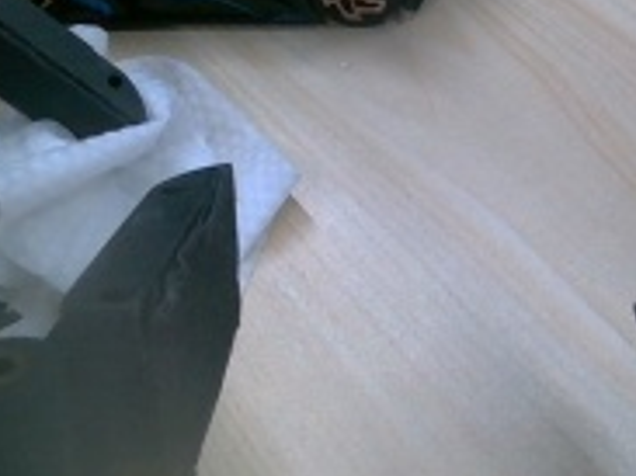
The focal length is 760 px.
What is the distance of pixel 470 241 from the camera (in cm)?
16.0

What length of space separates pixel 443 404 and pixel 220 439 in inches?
1.68

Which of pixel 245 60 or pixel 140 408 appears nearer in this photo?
pixel 140 408

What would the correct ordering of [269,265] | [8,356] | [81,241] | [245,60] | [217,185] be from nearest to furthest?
[8,356] → [217,185] → [81,241] → [269,265] → [245,60]

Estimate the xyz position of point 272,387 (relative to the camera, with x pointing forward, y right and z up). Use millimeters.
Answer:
(152, -8, -29)

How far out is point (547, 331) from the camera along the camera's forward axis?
0.15 meters

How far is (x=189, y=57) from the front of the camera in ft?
0.65

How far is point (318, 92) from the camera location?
186mm

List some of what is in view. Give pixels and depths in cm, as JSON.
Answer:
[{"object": "wipe", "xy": [43, 182], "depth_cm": 14.1}]

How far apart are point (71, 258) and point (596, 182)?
109mm

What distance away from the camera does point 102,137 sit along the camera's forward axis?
147 millimetres

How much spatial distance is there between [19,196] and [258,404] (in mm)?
59

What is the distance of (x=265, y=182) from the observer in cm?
16.9

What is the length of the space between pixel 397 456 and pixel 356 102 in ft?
0.28

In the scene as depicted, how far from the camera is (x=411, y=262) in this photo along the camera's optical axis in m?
0.16

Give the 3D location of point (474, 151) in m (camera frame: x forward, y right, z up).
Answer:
(0.171, 0.036, 0.020)

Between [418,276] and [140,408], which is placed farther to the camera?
[418,276]

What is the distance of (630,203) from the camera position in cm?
15.9
